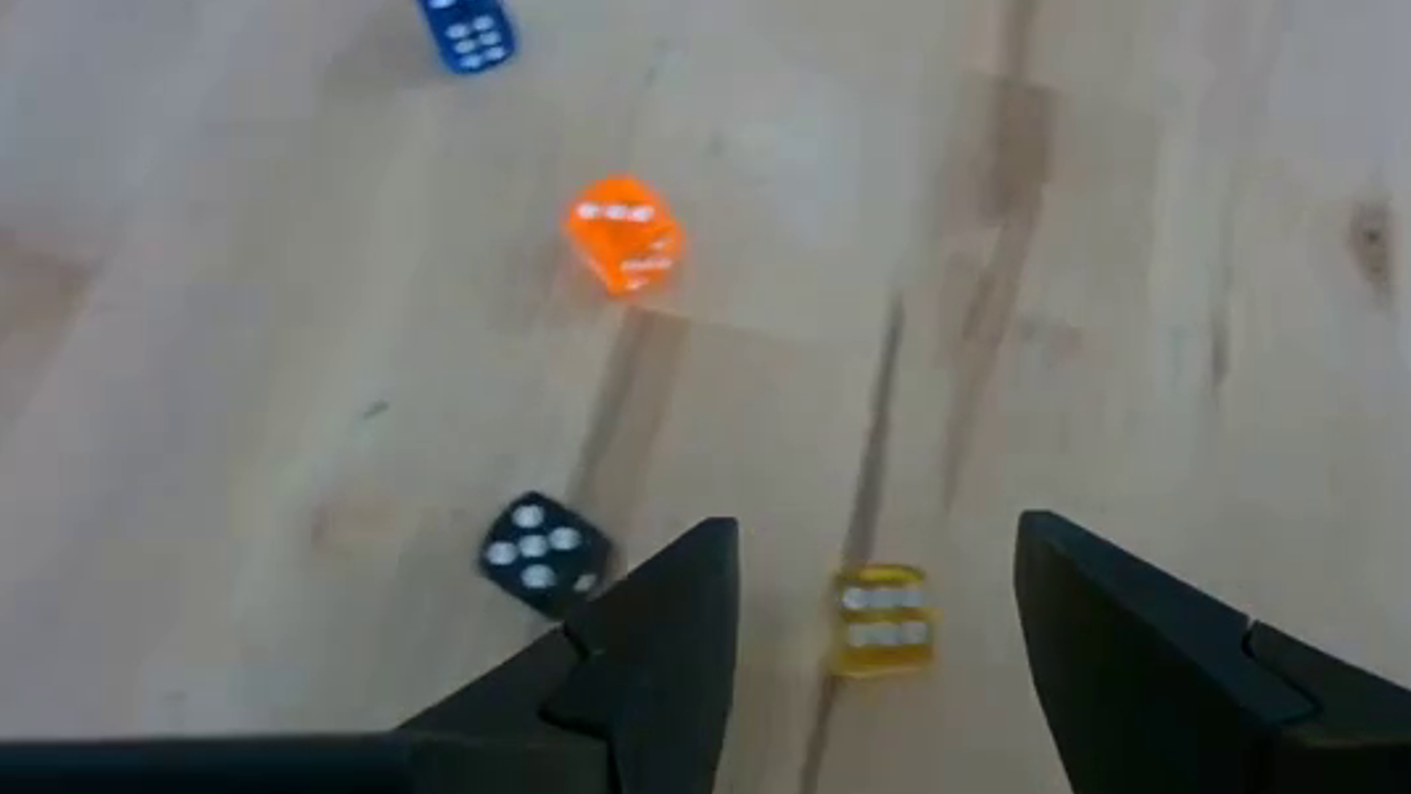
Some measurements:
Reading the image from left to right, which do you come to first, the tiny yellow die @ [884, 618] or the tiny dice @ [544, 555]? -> the tiny dice
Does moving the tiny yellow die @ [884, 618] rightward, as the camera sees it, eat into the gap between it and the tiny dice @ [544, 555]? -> no
